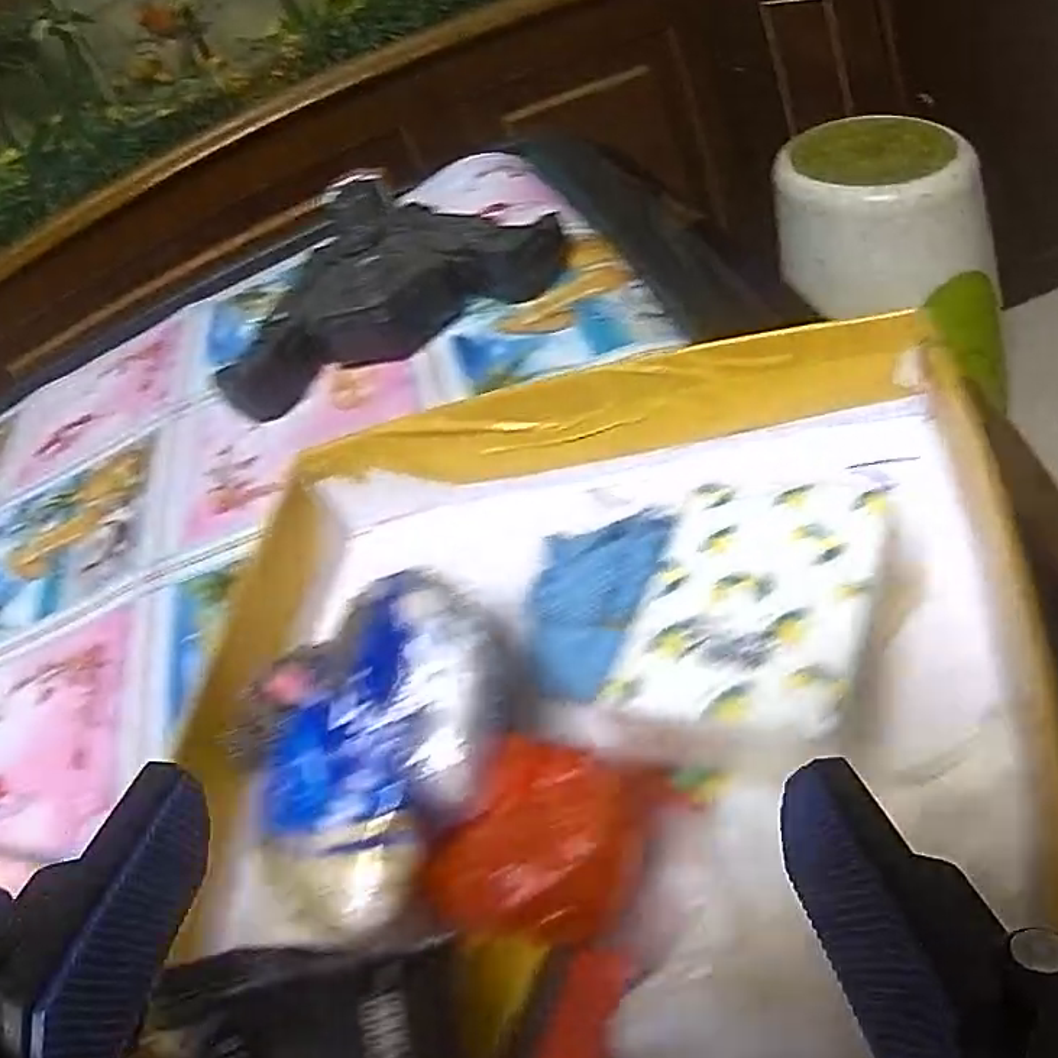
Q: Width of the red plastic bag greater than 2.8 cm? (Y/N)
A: Y
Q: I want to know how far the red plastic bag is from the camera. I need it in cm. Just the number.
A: 20.0
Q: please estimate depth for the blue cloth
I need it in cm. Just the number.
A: 26.9
